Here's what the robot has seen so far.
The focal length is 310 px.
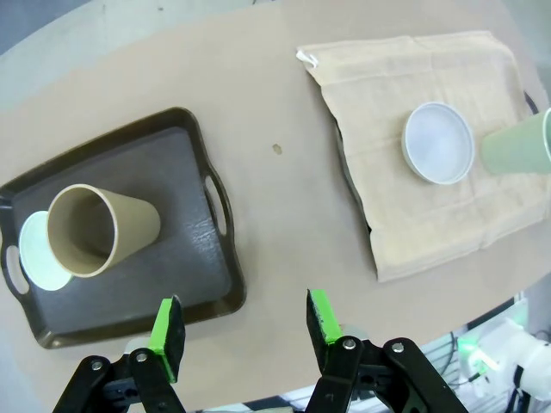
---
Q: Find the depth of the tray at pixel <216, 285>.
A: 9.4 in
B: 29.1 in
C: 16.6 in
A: C
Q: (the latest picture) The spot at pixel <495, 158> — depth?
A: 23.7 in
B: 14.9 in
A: B
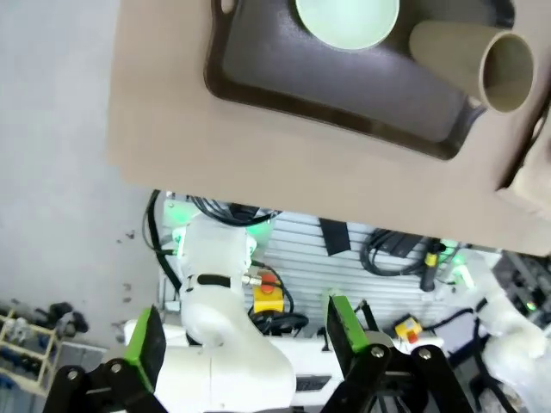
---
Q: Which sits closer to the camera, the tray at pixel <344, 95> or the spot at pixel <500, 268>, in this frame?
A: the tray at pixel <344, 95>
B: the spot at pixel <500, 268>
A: A
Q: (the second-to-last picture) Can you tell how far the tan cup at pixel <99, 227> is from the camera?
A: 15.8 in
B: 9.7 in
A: A
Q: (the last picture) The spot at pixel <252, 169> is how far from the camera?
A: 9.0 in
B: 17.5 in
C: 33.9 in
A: B
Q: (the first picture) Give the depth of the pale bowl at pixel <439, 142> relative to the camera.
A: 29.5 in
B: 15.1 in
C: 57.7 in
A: B
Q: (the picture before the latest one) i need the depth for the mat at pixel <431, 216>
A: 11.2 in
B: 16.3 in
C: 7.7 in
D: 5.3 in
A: B
